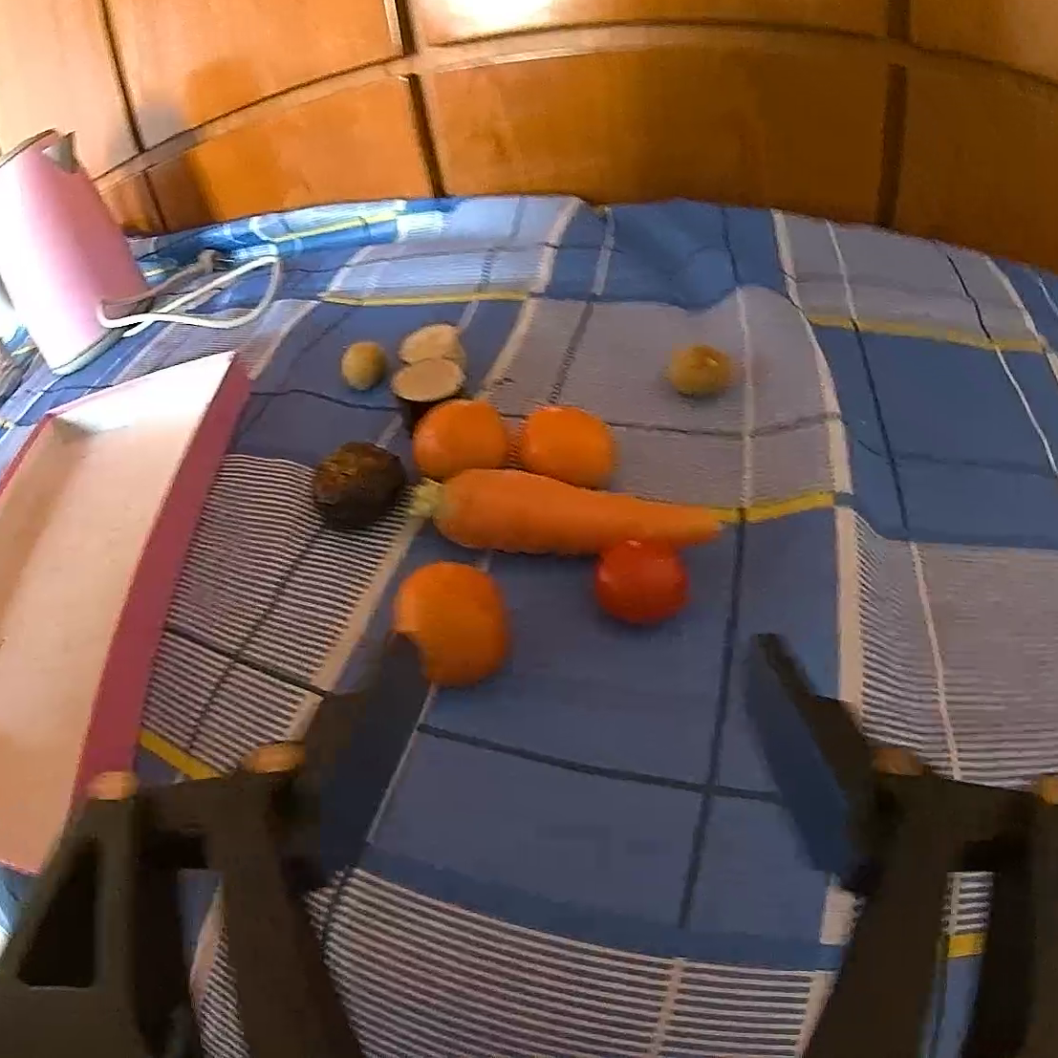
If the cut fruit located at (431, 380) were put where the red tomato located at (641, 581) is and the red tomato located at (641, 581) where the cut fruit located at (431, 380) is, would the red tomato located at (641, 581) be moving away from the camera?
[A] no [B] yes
[B]
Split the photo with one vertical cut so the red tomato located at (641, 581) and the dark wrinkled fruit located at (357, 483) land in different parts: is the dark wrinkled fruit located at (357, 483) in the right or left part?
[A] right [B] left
[B]
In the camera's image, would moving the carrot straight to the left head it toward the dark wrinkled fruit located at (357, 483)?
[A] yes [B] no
[A]
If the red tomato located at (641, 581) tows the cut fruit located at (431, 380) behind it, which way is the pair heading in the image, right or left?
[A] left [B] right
[B]
